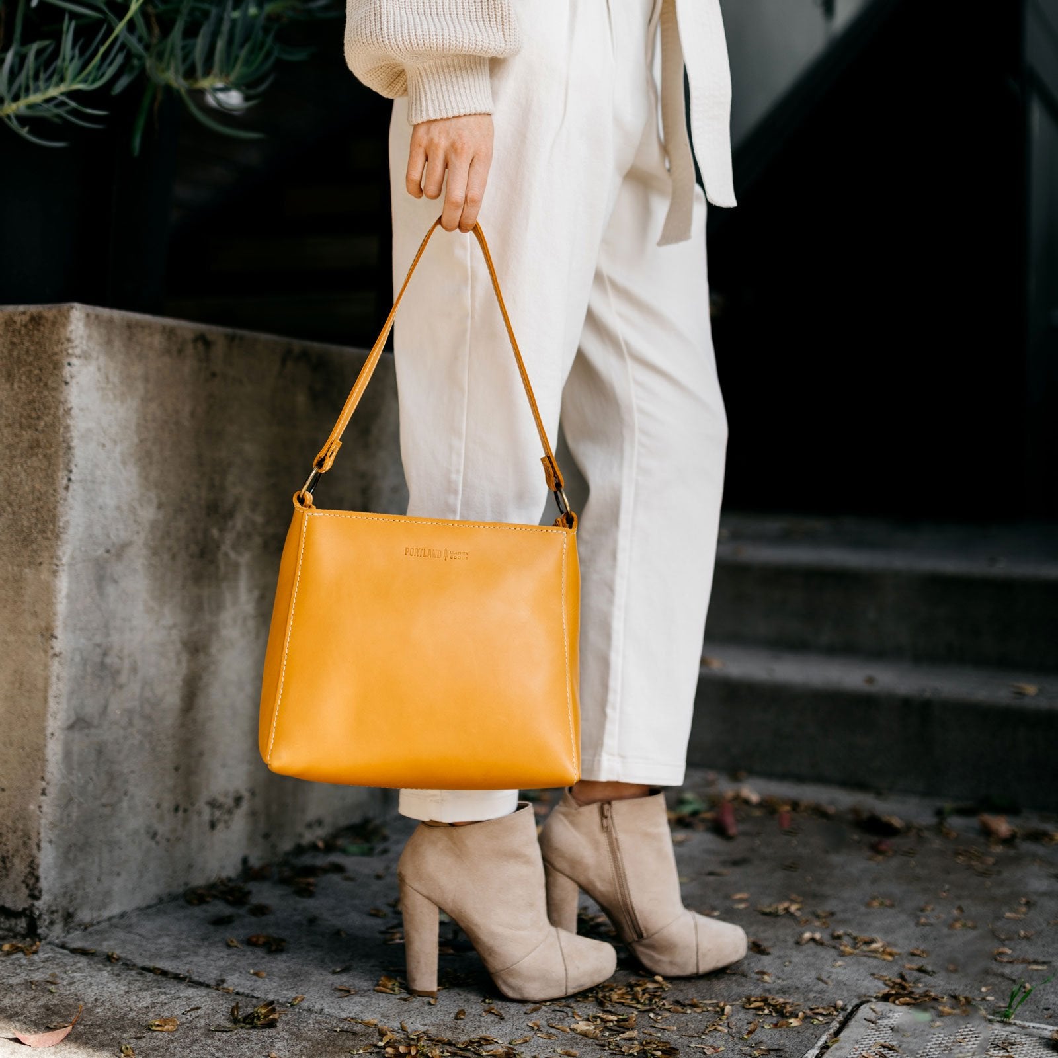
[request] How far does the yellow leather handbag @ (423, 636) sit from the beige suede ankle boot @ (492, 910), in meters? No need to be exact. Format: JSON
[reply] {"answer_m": 0.3}
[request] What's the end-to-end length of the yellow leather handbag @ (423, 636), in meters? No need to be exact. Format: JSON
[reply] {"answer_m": 0.5}
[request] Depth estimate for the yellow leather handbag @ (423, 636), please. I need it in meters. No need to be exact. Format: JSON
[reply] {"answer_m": 1.5}
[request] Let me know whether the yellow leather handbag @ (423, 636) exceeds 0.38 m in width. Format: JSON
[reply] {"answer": false}
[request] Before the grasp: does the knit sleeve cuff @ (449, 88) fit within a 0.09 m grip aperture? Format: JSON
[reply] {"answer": true}
